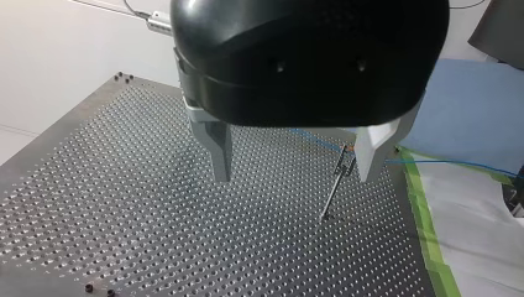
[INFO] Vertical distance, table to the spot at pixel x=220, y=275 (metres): 0.000
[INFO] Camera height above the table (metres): 0.476
